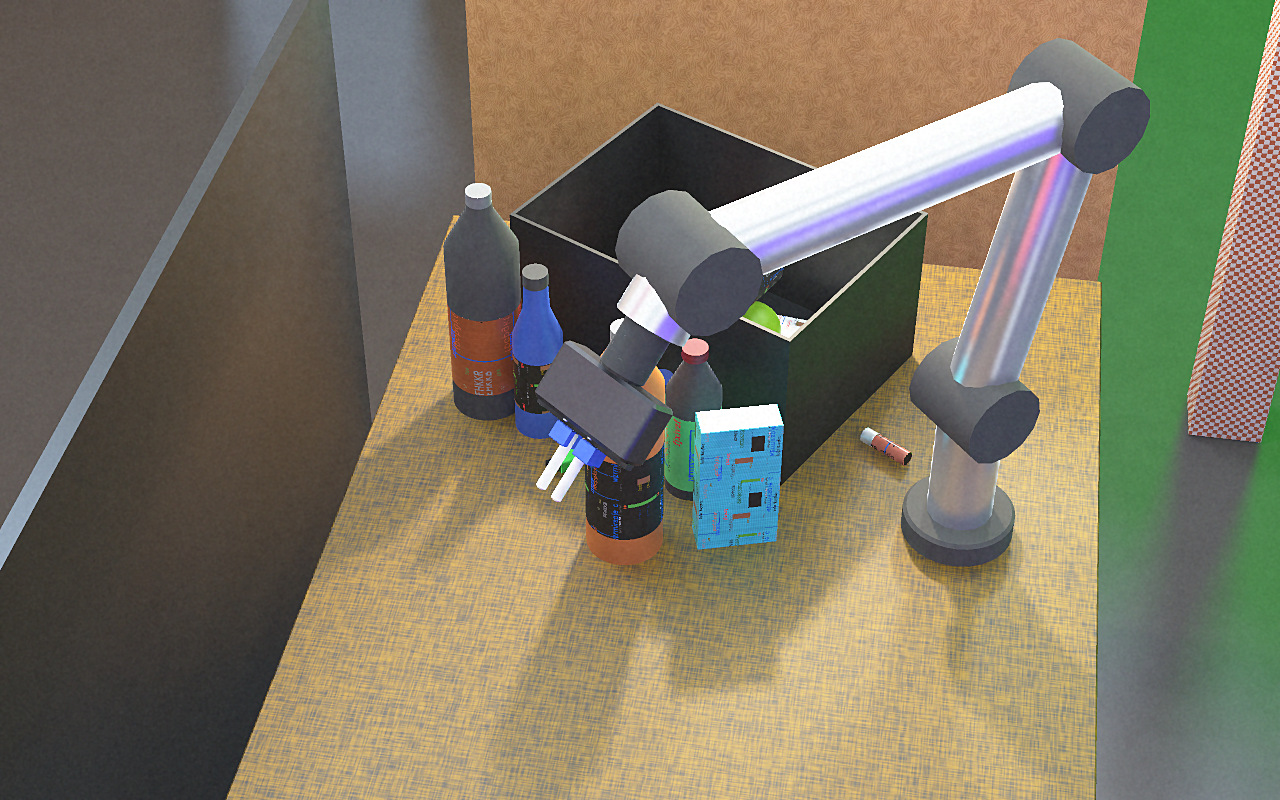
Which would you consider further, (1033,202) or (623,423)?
(1033,202)

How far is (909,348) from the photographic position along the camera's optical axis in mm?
2735

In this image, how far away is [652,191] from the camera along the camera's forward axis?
2858 mm

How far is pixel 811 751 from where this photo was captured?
2.267 m

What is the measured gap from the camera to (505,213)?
3.170 meters

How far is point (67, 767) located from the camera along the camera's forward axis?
2185mm

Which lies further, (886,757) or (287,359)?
(287,359)

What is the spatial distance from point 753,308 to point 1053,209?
0.521 metres

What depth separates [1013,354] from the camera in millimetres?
2312

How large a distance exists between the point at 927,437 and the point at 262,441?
2.700ft

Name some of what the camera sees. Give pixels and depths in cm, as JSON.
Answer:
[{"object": "battery", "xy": [886, 446], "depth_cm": 259.9}]

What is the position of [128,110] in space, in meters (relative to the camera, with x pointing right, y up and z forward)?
(-1.086, 0.615, 4.635)

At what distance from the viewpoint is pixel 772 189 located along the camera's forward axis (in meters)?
2.072

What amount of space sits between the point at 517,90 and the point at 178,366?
82.6cm

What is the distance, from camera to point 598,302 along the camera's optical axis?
2591mm

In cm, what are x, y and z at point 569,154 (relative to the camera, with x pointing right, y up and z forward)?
(-10.0, 34.7, 308.3)

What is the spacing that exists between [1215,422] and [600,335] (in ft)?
5.300

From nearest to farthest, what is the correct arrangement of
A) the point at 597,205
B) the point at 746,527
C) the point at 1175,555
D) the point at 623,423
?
the point at 623,423, the point at 746,527, the point at 597,205, the point at 1175,555
